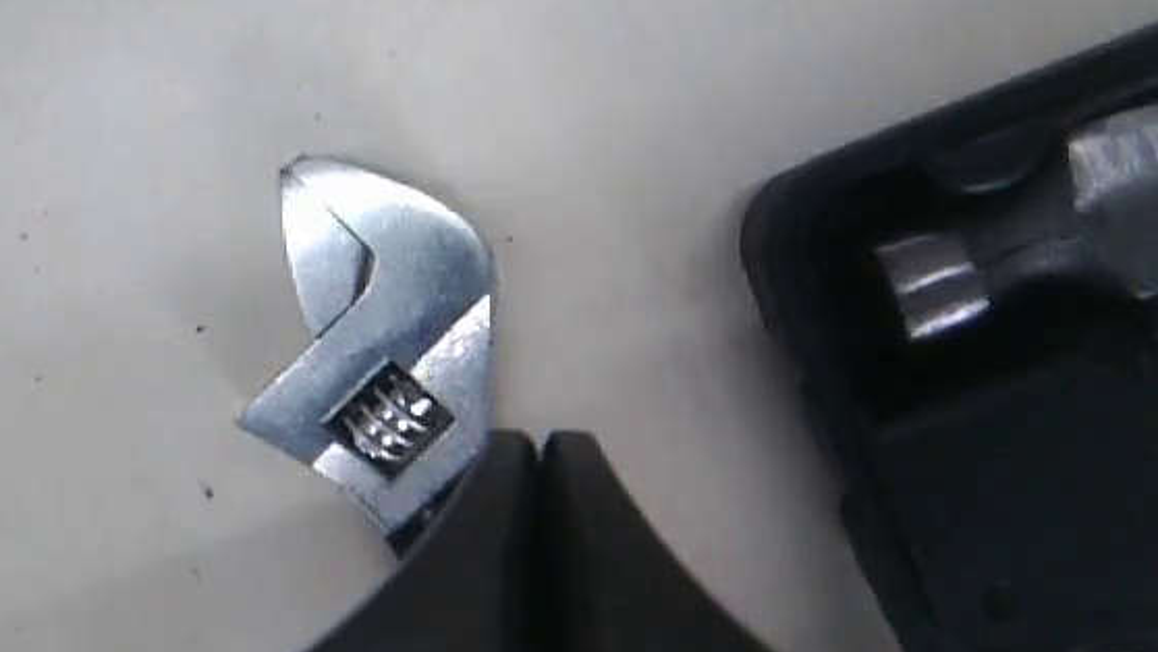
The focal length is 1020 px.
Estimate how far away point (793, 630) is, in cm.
18.6
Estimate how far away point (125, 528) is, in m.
0.179
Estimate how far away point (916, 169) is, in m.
0.153
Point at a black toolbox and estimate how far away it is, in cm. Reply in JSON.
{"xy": [1011, 482], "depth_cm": 15.6}
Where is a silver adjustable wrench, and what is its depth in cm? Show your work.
Pixel: (376, 339)
Opposite edges: (353, 495), (405, 186)
Size in the image = √((405 - 353)² + (495 - 186)²) = 313 px
Physical size ≈ 5.5 cm
Depth = focal length · physical size / size in the image = 1020 · 5.5 / 313 = 17.9 cm
